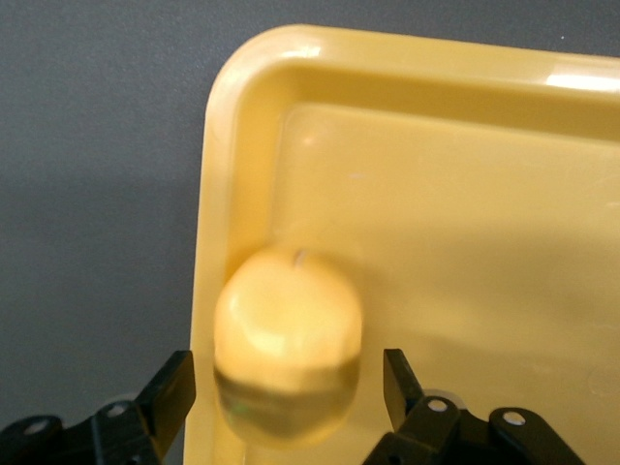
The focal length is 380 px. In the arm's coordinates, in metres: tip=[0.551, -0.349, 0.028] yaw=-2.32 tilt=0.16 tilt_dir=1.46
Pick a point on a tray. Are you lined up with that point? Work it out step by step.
Tray: pixel (449, 170)
Where the gripper would land: (289, 378)
Offset right in the image ≈ 0.069 m
Offset up in the image ≈ 0.089 m
Image right, in the arm's axes = (cos(yaw), sin(yaw)) = (cos(-2.32), sin(-2.32)) = (-0.681, -0.732)
Image up, in the arm's axes = (-sin(yaw), cos(yaw)) = (0.732, -0.681)
Move = offset right × image right + offset up × image up = 0.069 × (-0.681, -0.732) + 0.089 × (0.732, -0.681) = (0.018, -0.111) m
Target = tip + move = (0.551, -0.349) + (0.018, -0.111) = (0.569, -0.460) m
Length of the move = √(0.018² + (-0.111)²) = 0.112 m
Lined up (within 0.02 m)? 0.112 ≥ 0.02, so no
